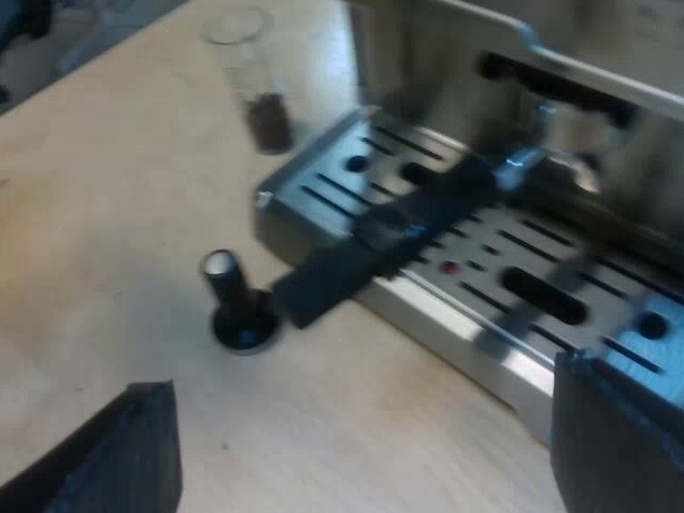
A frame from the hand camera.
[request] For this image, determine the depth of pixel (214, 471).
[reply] 0.399 metres
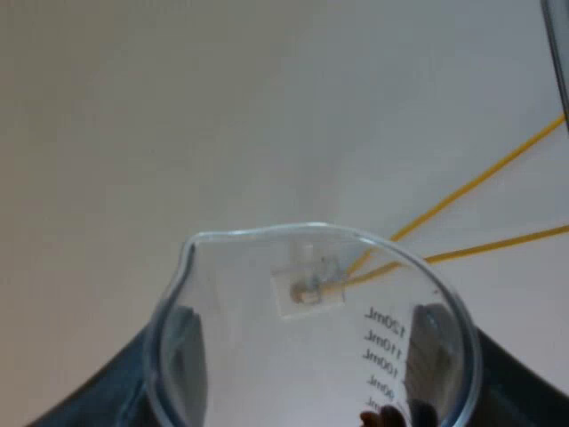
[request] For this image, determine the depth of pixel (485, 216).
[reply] 0.858 metres
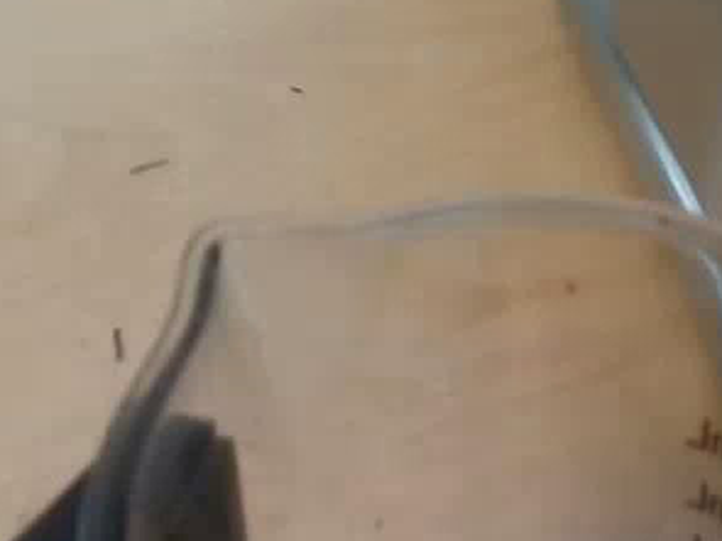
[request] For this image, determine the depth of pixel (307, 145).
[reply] 0.494 metres
